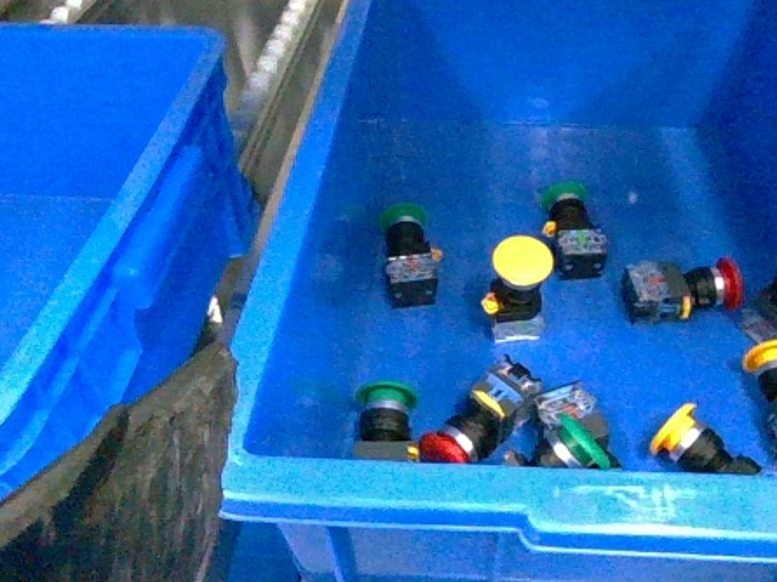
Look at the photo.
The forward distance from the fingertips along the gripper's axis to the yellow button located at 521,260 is 329 millimetres.
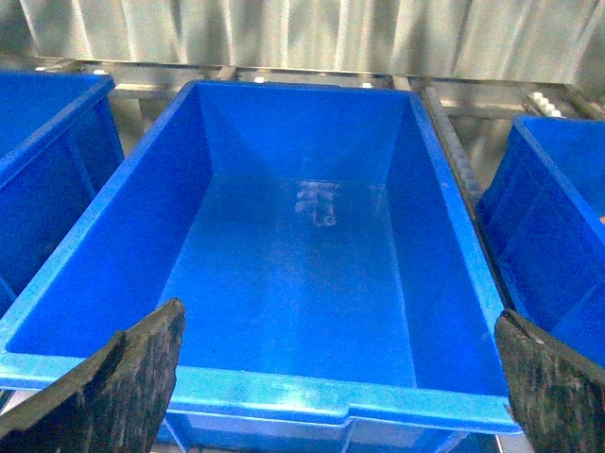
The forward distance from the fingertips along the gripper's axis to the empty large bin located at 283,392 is 62 millimetres.
